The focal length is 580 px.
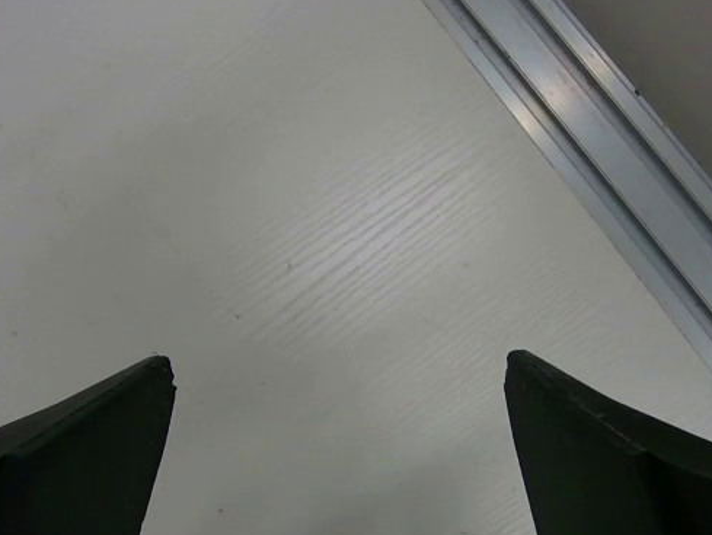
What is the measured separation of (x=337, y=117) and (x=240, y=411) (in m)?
0.162

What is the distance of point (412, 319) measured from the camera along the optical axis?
0.954 feet

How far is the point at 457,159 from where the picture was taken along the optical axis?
29.9cm

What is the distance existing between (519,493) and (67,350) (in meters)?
0.245

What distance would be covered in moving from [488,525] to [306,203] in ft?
0.608

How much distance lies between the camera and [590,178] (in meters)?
0.308

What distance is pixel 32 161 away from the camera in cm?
32.2

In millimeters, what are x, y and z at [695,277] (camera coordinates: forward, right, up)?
(297, 177, -5)

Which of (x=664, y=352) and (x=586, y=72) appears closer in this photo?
(x=664, y=352)

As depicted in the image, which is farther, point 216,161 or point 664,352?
point 216,161

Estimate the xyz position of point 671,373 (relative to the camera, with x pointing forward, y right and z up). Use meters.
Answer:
(0.275, 0.154, -0.052)

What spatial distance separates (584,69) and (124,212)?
262 millimetres

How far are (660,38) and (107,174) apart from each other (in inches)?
11.76

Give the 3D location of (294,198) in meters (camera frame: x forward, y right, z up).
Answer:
(0.305, -0.032, 0.036)

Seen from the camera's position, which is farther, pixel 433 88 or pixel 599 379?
pixel 433 88

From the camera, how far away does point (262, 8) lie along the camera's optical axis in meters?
0.321

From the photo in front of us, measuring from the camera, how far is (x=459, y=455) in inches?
11.02

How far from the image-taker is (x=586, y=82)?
316mm

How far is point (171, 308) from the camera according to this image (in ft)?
0.995

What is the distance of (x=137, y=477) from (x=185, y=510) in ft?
0.620

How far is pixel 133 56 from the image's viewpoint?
1.065 ft
